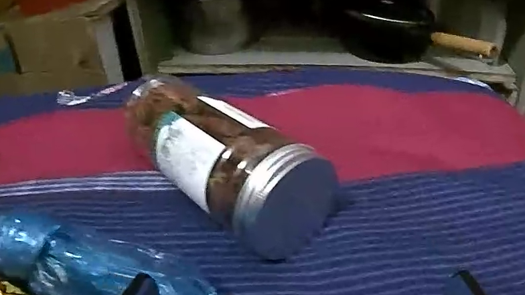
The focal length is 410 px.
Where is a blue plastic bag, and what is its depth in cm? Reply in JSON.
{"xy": [69, 267], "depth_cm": 15.9}
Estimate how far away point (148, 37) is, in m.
0.72
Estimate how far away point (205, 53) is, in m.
0.80
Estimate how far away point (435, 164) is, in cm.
25.5
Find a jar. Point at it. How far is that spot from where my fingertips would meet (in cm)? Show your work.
Where the fingertips would meet: pixel (303, 275), depth ≈ 12.9 cm
Jar: pixel (266, 185), depth ≈ 18.0 cm
Ahead = object depth − fingertip depth = 18.0 − 12.9 = 5.1 cm
Right of the fingertips ≈ -1.6 cm
Down from the fingertips ≈ -2.6 cm
Straight-line distance = √(ahead² + right² + down²) = √(5.1² + (-1.6)² + (-2.6)²) = 5.9 cm
